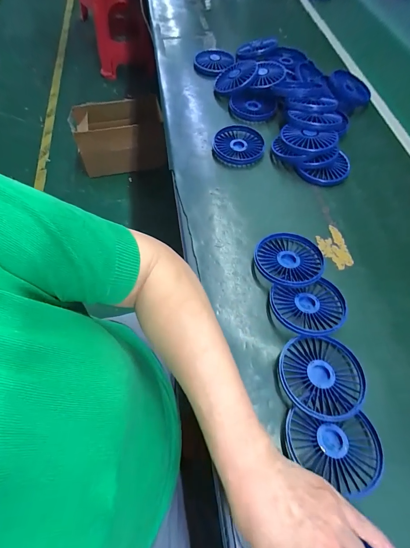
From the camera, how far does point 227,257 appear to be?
0.379 meters

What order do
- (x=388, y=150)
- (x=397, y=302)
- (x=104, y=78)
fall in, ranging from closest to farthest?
1. (x=397, y=302)
2. (x=388, y=150)
3. (x=104, y=78)

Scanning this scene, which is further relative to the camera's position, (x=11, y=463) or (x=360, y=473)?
(x=360, y=473)

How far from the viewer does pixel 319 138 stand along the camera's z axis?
0.441 m

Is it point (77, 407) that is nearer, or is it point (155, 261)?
point (77, 407)

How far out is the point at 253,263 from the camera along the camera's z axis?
375 millimetres

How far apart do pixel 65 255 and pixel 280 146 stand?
1.256 feet

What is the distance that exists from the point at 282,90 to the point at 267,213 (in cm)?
27.3

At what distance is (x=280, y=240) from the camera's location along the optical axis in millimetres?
386

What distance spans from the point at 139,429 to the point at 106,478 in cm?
5.5

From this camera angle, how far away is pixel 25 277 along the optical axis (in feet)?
0.626

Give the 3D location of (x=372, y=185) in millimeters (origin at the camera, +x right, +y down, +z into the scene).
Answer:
(270, -142, 448)

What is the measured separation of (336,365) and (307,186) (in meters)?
0.273

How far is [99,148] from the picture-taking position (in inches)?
50.15

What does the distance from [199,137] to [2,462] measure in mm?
487

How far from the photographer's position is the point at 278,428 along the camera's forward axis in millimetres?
285

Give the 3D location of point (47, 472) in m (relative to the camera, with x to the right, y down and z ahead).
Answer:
(-0.101, 0.128, 0.179)

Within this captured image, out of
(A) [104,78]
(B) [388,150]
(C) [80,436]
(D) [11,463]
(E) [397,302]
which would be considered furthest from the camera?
(A) [104,78]

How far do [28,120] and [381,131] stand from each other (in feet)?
5.396

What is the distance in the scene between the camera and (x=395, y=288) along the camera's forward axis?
35.8 cm

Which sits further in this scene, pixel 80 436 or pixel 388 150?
pixel 388 150

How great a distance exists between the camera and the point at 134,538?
0.246 meters

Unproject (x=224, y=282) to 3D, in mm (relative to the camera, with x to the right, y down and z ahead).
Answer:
(25, 11, 359)
